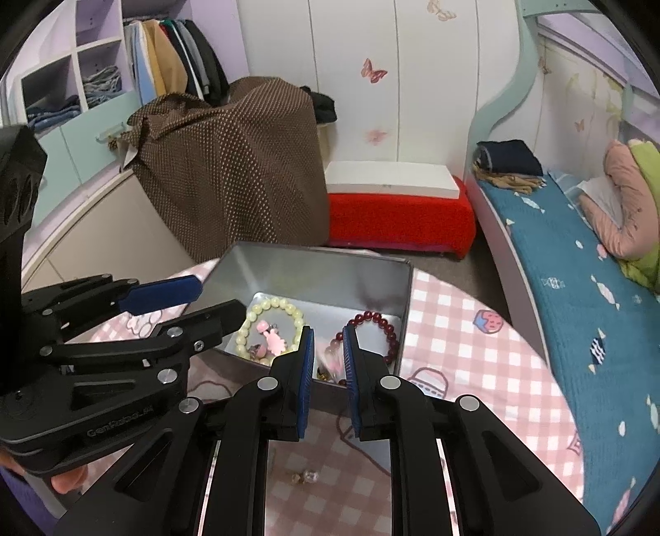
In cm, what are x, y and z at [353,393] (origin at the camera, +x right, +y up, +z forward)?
(0.9, -4.0, 7.9)

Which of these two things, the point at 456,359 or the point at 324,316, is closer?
the point at 456,359

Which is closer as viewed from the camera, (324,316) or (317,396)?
(317,396)

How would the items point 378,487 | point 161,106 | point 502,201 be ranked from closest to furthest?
point 378,487
point 161,106
point 502,201

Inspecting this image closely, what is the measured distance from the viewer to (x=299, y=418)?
7.0cm

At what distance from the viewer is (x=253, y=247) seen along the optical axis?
202 millimetres

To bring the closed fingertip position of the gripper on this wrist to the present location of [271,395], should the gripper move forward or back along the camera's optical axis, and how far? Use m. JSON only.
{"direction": "back", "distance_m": 0.055}

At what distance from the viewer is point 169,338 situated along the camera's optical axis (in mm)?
86

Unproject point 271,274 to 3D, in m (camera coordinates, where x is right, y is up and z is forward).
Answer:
(-0.047, 0.000, 0.220)

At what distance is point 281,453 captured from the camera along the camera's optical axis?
14.6 centimetres

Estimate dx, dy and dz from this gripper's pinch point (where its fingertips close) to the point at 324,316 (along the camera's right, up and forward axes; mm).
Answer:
(-2, -1, 95)

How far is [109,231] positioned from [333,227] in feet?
3.148

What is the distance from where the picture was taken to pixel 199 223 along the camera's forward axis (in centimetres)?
84.5

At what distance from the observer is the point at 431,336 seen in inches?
7.78

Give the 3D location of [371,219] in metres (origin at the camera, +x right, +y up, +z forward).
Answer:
(0.211, 0.249, 1.140)

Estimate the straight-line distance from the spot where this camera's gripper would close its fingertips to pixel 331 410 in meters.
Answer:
0.064

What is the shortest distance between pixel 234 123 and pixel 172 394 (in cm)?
65.5

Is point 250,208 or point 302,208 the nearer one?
point 250,208

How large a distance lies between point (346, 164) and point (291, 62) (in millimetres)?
645

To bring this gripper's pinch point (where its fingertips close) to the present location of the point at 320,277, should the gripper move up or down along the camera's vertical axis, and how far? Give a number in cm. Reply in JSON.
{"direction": "up", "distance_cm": 3.4}

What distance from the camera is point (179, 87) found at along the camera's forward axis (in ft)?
2.348

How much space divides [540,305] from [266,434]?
2.454 feet

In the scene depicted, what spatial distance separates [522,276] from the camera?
61.2cm

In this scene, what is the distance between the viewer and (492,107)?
0.862 m

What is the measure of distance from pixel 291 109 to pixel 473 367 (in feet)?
2.820

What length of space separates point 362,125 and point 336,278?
4.075ft

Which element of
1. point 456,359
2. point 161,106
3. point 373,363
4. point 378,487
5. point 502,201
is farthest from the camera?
point 502,201
